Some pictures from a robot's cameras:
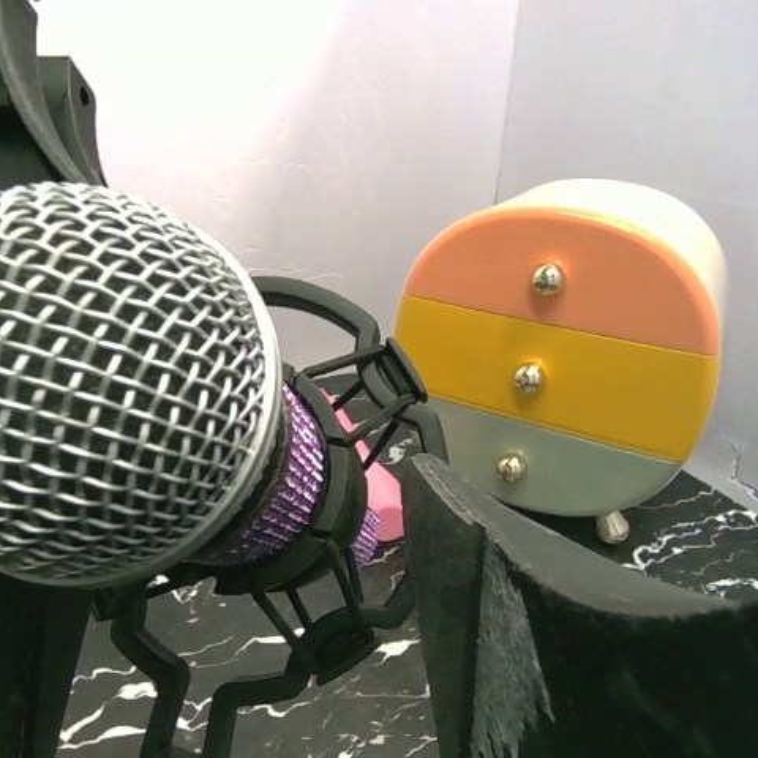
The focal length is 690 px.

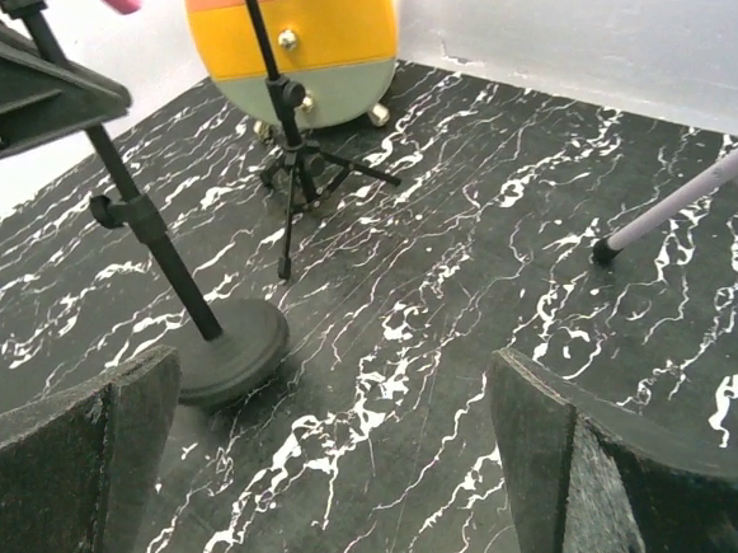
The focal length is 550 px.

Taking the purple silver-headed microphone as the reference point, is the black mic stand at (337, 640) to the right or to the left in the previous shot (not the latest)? right
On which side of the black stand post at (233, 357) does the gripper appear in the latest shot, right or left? right
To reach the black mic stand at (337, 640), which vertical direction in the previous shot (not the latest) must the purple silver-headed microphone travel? down
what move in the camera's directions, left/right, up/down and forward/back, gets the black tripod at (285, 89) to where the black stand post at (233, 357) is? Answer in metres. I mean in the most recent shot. left: 0.031 m, down: 0.226 m, back: 0.062 m
